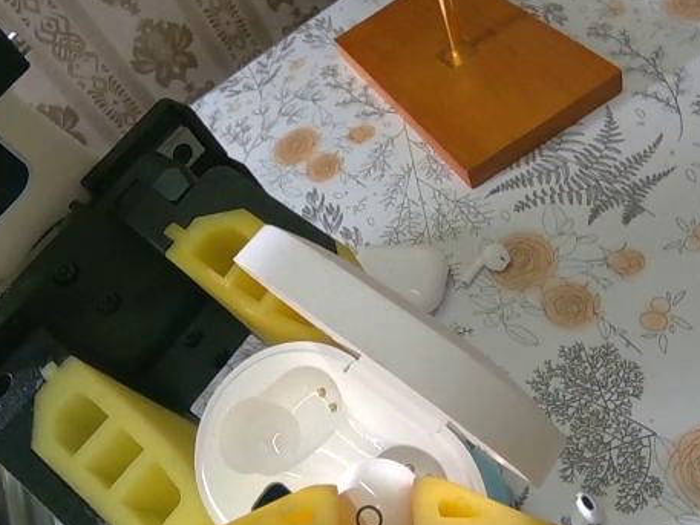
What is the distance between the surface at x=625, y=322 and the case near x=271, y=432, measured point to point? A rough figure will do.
10 in
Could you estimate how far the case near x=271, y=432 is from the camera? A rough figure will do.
4 in
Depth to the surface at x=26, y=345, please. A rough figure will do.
5 in
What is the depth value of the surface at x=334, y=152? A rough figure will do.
18 in
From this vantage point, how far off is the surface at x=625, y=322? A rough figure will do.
12 in
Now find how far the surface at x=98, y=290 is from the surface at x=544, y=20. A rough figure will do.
17 in
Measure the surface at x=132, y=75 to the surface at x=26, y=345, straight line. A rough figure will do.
21 in
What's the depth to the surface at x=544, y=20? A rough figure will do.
18 in
